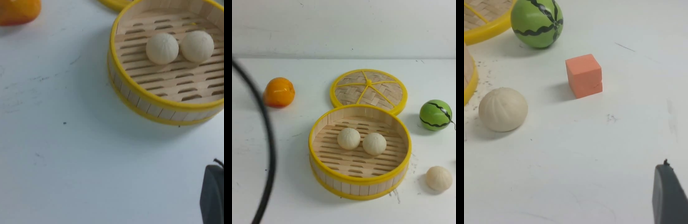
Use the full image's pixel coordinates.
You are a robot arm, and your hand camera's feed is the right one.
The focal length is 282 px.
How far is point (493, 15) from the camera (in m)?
0.469
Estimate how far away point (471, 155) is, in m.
0.282
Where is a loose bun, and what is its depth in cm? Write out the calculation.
Pixel: (503, 109)
Edge pixels: (478, 109), (527, 109)
Apparent size = 527 - 478 = 49 px
True size: about 4.9 cm
Depth = focal length * true size / apparent size = 282 * 4.9 / 49 = 28.2 cm
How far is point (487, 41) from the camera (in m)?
0.450
